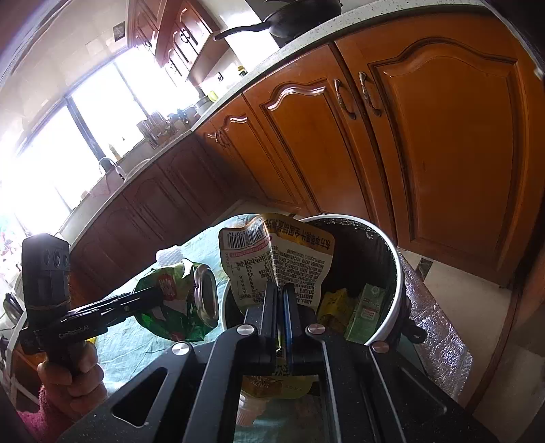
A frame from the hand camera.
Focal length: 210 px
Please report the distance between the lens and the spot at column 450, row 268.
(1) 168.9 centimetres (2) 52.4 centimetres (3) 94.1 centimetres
(2) 52.4 centimetres
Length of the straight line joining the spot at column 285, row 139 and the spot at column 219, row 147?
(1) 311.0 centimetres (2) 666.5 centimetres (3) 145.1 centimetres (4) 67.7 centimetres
(4) 67.7 centimetres
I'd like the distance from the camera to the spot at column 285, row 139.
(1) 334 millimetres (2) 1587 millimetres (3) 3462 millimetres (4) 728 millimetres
(4) 728 millimetres
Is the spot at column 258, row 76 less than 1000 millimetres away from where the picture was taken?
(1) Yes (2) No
(1) Yes
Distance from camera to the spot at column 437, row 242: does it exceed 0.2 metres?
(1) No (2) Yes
(2) Yes
